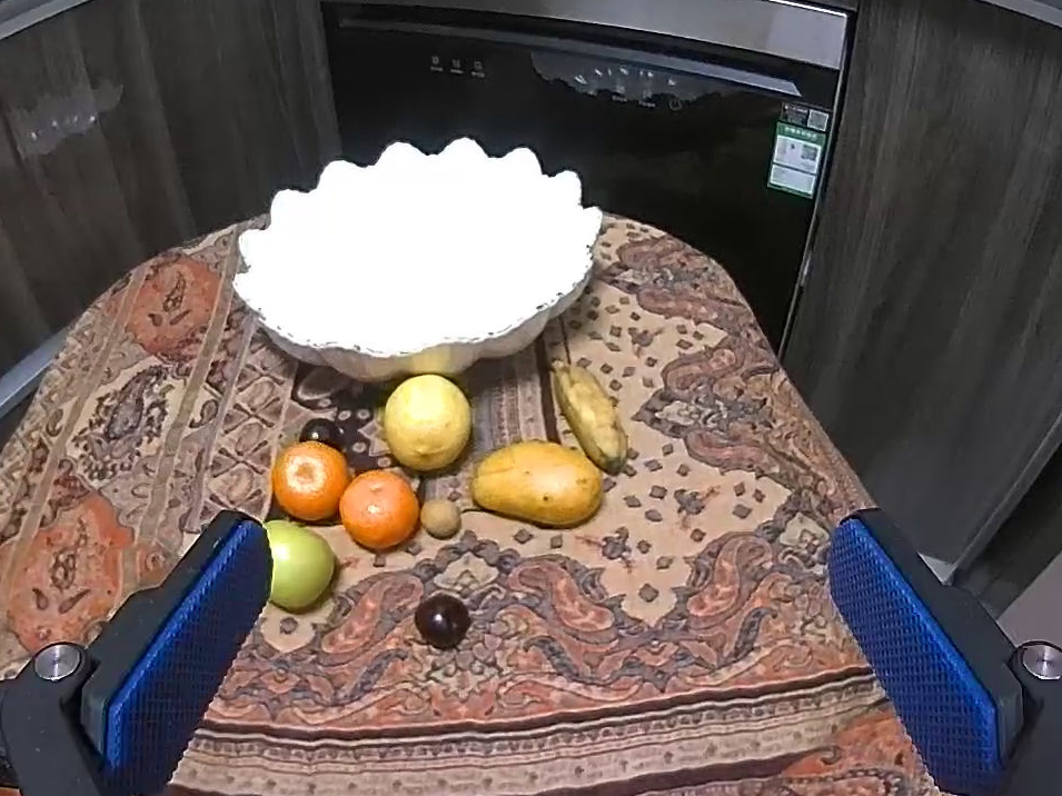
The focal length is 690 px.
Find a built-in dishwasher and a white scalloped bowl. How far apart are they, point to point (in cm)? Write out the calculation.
Built-in dishwasher: at (690, 103), depth ≈ 59.8 cm
White scalloped bowl: at (504, 259), depth ≈ 58.3 cm
Difference in the image plane ≈ 22.2 cm
Depth difference = 59.8 - 58.3 = 1.5 cm
Total distance = √(difference in the image plane² + depth difference²) = √(22.2² + 1.5²) = 22.3 cm
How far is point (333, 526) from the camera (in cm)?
38.7
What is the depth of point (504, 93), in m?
0.69
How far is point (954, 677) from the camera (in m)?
0.07
